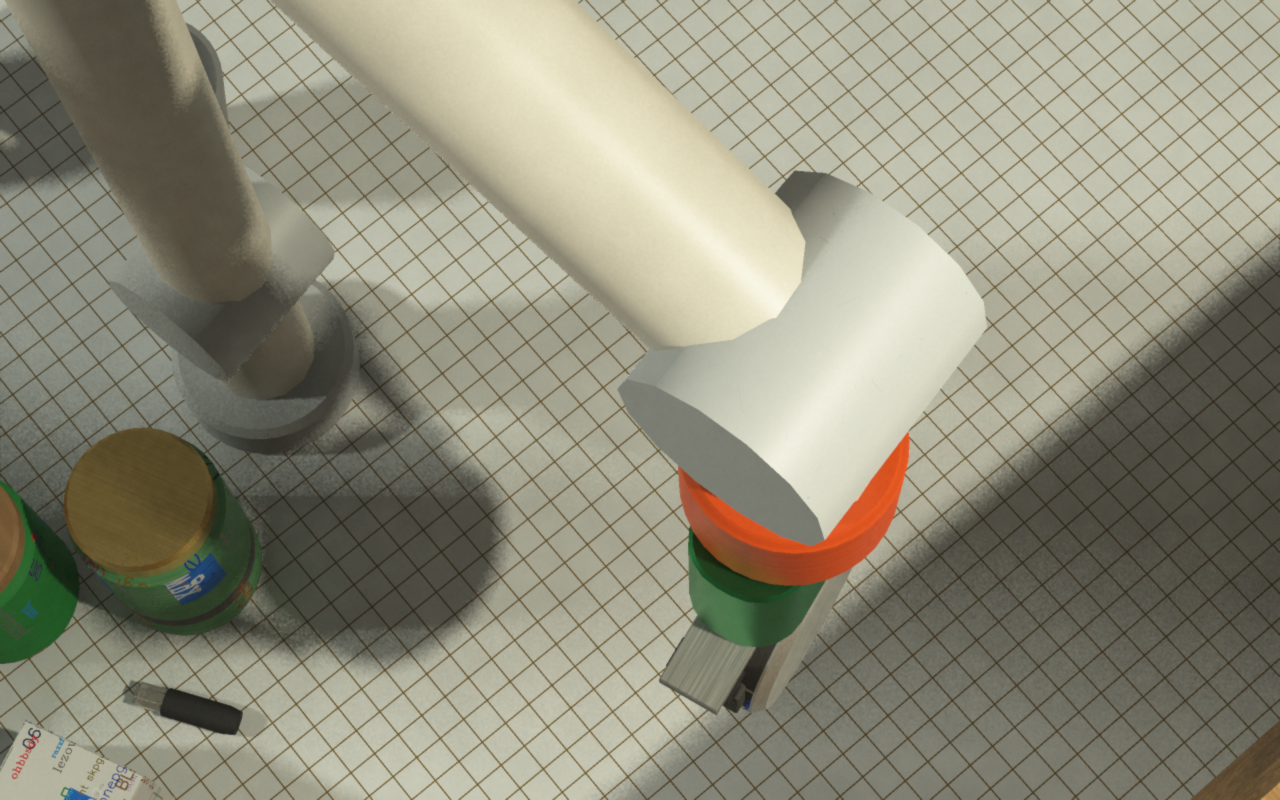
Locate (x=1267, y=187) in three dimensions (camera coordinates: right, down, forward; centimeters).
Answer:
(33.4, -11.3, 128.5)

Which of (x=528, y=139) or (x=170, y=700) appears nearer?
(x=528, y=139)

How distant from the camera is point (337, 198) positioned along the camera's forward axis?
128.4 cm

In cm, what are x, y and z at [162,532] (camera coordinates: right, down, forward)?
(-21.6, 6.0, 109.1)

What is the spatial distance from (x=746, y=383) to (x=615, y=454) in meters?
0.61

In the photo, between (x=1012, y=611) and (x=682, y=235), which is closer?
(x=682, y=235)

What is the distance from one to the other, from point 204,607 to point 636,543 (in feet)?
0.72

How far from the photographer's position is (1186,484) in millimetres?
1236

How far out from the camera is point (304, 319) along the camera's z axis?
3.903 feet

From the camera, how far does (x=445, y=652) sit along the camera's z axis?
1212 millimetres

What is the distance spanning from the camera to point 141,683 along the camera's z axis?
1199 millimetres

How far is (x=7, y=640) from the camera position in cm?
116.4

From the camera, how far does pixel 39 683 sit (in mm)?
1208

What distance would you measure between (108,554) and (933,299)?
21.82 inches

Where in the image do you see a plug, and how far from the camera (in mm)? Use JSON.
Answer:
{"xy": [188, 708], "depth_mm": 1192}

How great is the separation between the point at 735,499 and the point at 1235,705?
0.60 metres

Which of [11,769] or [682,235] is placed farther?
[11,769]

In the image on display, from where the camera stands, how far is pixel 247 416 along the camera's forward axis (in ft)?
3.98
